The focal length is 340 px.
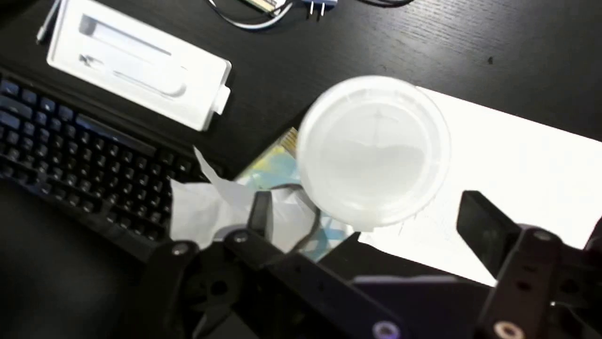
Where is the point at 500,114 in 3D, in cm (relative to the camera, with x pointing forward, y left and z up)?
(42.0, -23.9, 6.8)

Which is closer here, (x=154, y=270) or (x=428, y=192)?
(x=154, y=270)

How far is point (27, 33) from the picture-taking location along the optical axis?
438mm

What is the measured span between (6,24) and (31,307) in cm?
39.6

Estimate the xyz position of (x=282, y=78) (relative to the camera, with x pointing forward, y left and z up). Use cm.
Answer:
(43.2, 2.6, 11.5)

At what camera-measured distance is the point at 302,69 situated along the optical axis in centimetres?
42.8

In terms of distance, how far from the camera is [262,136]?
0.45 meters

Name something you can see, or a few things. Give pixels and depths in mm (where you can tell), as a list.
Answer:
- tissue (198,212)
- papers (526,165): 430 mm
- looped cable (254,26)

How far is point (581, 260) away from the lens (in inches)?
4.41

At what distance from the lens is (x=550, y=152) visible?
1.393 feet

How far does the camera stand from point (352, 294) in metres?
0.08

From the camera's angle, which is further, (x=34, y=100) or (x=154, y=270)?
(x=34, y=100)

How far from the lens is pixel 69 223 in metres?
0.48

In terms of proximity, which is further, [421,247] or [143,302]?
[421,247]

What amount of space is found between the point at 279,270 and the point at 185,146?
0.40 metres

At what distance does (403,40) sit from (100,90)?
1.260ft

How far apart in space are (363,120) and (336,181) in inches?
1.82

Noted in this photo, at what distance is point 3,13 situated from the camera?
0.43m
